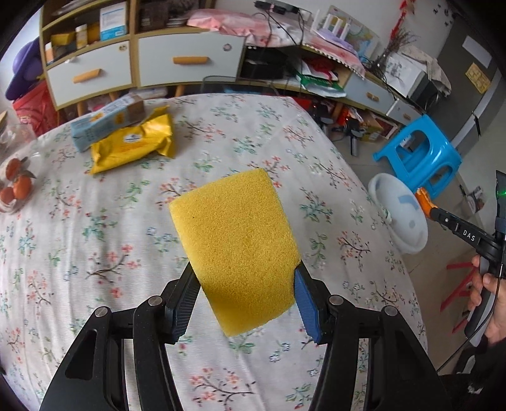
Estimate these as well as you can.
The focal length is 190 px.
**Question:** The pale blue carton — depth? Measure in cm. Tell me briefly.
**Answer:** Maybe 19.3 centimetres.

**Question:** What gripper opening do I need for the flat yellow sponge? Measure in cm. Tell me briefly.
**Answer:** Maybe 5.6 centimetres.

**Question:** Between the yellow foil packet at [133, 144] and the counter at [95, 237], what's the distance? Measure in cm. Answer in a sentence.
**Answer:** I get 12.8 centimetres.

